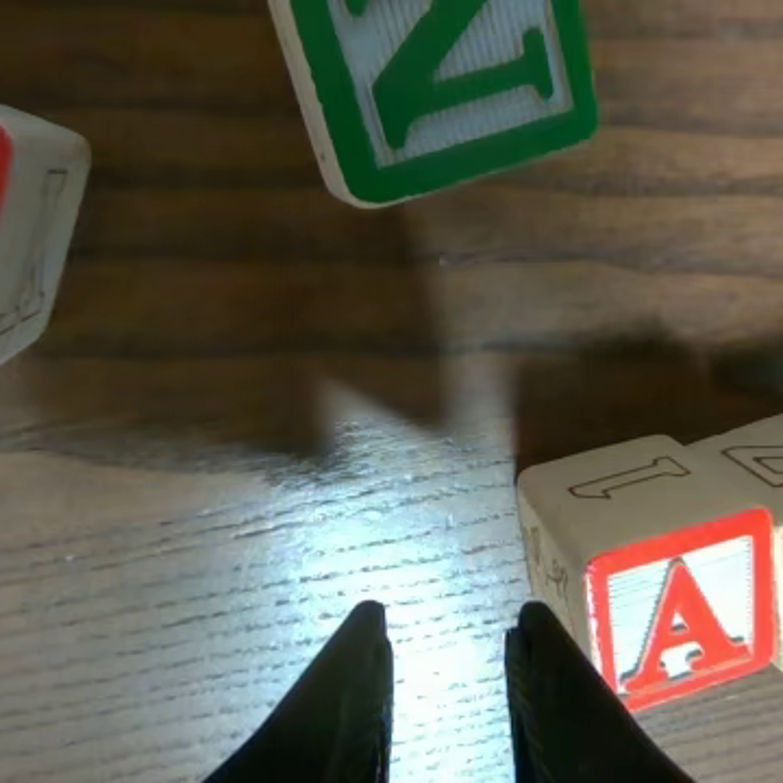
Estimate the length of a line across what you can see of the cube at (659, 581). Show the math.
True span ≈ 4.0 cm
Endpoints: (622, 445), (689, 692)
Apparent span = √((689 − 622)² + (692 − 445)²) = 256 px
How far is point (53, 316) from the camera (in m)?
0.100
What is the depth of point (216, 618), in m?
0.119
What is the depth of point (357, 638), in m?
0.082
